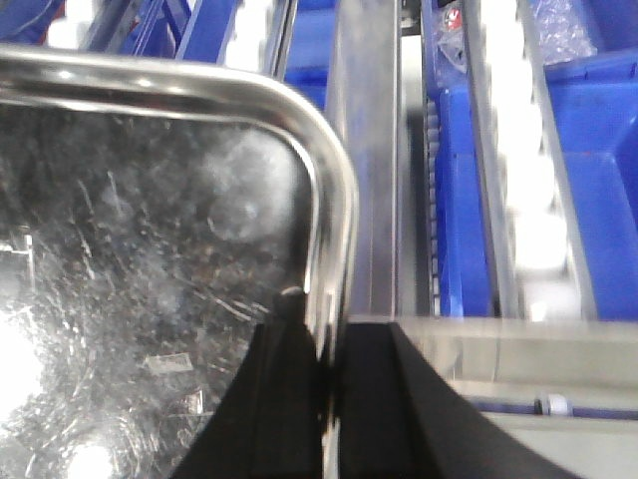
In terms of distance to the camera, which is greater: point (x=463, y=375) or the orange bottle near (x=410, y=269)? Not in frame
